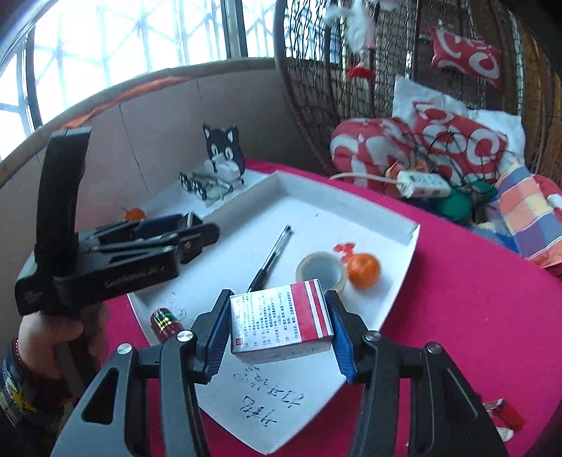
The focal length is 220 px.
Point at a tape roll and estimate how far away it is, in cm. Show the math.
Location: (325, 267)
Endpoints: (299, 262), (346, 280)
Size in pixels = √((346 - 299)² + (280 - 262)²) = 50 px
Actual size ≈ 4.8 cm
Distance from the camera = focal length × actual size / size in pixels = 220 × 4.8 / 50 = 21.1 cm
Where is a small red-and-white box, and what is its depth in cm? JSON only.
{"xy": [283, 322], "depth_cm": 9.3}
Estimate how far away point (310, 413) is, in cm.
14.2
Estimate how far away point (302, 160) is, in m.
0.863
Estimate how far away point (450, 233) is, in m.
0.275
